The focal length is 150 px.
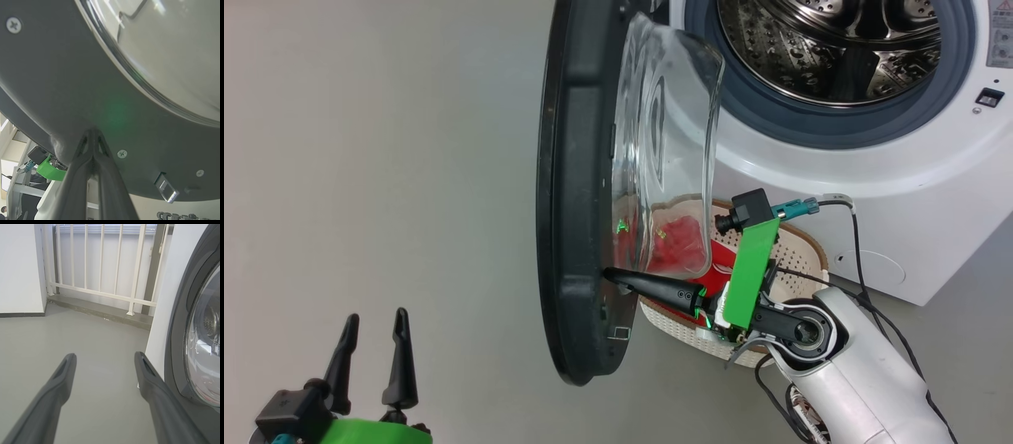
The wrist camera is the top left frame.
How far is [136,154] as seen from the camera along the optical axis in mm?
123

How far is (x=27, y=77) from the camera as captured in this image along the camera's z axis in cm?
8.2

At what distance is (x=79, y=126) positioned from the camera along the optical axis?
0.11 meters

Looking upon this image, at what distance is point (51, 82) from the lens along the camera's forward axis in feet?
0.29

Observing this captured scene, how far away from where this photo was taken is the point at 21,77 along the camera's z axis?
0.269 ft

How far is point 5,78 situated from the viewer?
0.08 m
